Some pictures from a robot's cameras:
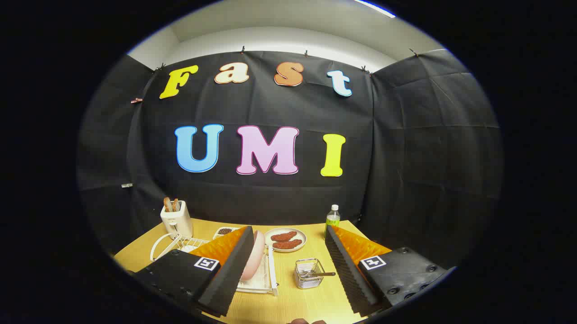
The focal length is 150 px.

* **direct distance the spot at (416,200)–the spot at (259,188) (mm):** 965
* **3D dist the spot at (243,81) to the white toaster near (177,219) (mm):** 941
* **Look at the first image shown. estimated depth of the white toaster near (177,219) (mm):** 452
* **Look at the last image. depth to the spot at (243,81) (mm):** 737
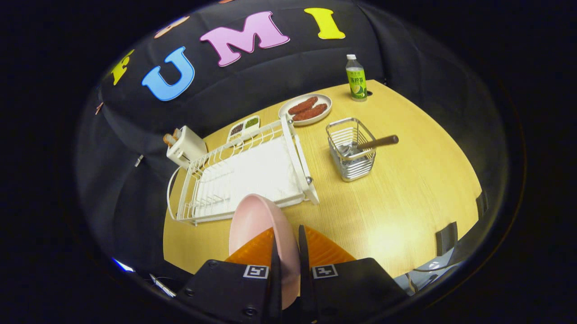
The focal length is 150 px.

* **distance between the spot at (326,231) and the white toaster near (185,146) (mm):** 573
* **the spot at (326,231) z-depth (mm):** 245
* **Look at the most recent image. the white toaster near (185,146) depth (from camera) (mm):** 458
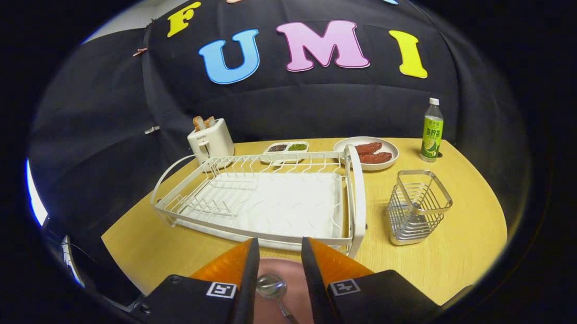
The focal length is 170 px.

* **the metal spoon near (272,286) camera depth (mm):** 166
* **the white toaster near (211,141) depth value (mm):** 516
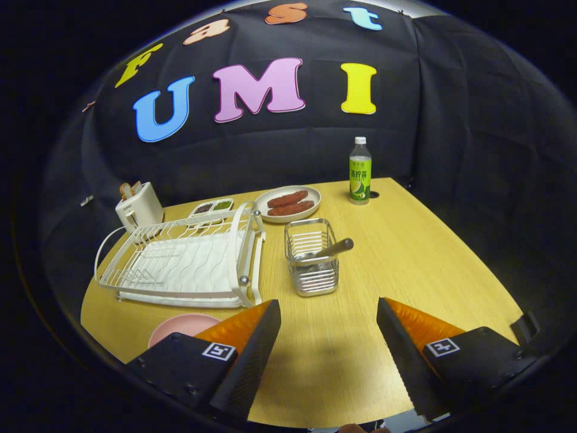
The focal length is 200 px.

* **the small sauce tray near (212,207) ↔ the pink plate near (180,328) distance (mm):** 501
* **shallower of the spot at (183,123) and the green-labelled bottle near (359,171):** green-labelled bottle near (359,171)
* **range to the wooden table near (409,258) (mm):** 312
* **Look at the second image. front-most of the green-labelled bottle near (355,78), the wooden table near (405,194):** wooden table
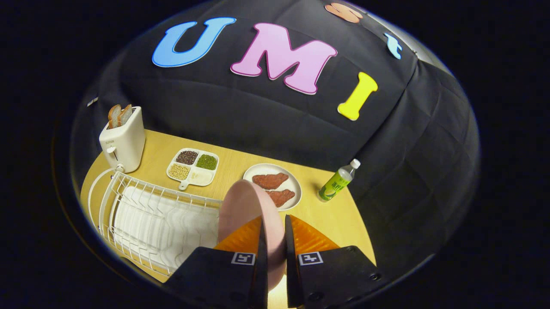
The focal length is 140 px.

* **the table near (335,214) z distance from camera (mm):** 454
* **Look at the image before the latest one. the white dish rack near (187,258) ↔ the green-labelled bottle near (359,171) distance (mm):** 504
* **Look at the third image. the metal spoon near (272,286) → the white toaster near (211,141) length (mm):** 496
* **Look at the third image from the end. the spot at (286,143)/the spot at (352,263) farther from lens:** spot at (286,143)
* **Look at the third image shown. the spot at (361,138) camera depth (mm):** 563
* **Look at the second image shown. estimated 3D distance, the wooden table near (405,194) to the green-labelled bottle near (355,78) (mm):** 414
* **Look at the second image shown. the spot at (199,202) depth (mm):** 415
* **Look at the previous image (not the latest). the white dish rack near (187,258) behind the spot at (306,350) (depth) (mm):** 226
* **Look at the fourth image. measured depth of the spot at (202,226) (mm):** 565
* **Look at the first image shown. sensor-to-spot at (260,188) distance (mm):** 815
